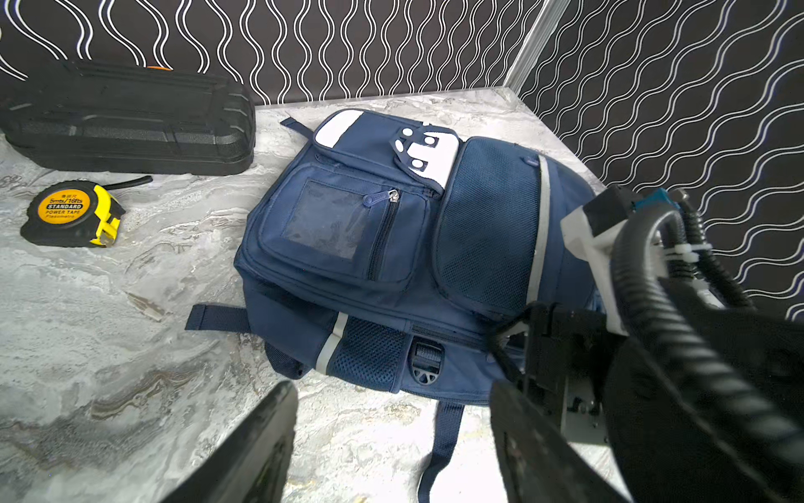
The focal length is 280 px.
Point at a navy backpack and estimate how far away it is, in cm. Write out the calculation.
Position in the image: (403, 245)
Edges: (320, 371), (492, 138)
Span in pixels = sqrt((492 - 320)**2 + (371 - 138)**2) = 290 px
True span ~ 32.5 cm
Depth = focal length * true span / span in pixels = 280 * 32.5 / 290 = 31.4 cm
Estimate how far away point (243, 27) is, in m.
0.43
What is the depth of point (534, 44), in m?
0.71
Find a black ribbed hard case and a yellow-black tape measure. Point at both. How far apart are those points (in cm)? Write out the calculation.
Black ribbed hard case: pixel (90, 116), depth ~ 32.9 cm
Yellow-black tape measure: pixel (73, 212), depth ~ 30.0 cm
Offset across the image ~ 11.0 cm
Depth offset = 32.9 - 30.0 = 2.9 cm
Distance = sqrt(offset across the image**2 + depth offset**2) = sqrt(11.0**2 + 2.9**2) = 11.4 cm
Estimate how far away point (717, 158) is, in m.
0.50
